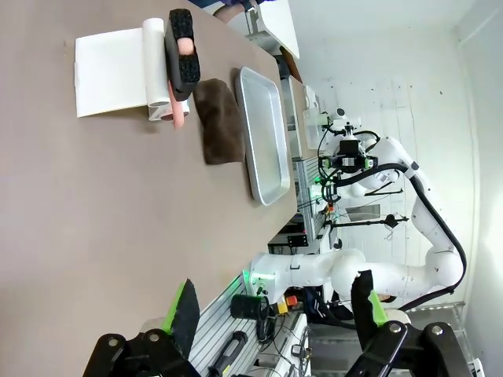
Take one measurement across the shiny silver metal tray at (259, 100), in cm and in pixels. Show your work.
Physical span ≈ 36.6 cm
Edge pixels: (254, 71), (274, 201)
Span in pixels = √((274 − 254)² + (201 − 71)²) = 132 px
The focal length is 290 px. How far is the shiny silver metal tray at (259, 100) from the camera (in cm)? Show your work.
Distance from the camera = focal length × physical span ÷ span in pixels = 290 × 36.6 ÷ 132 = 80.4 cm
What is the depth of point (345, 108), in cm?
363.9
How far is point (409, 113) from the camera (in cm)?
329.4
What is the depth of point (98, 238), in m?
0.299
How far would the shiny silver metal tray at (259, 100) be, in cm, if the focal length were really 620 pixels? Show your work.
Distance from the camera = focal length × physical span ÷ span in pixels = 620 × 36.6 ÷ 132 = 171.9 cm
